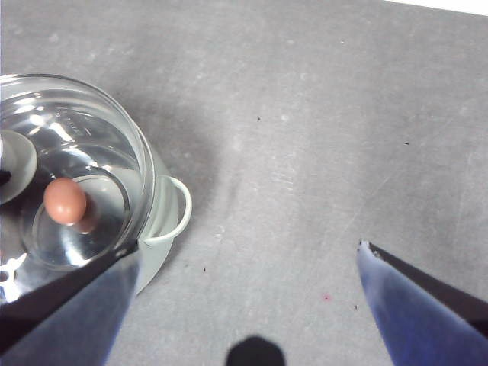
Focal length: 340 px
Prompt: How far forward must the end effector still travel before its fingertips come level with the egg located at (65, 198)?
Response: 231 mm forward.

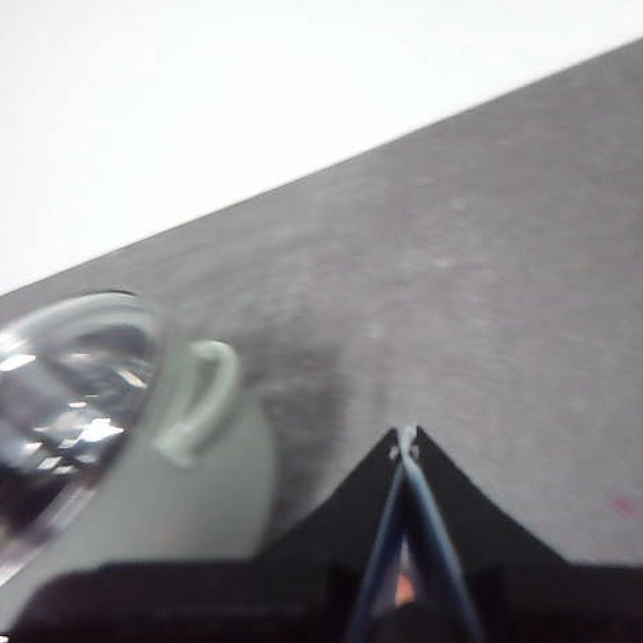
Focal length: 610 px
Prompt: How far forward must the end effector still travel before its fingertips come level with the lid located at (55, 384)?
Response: 273 mm forward.

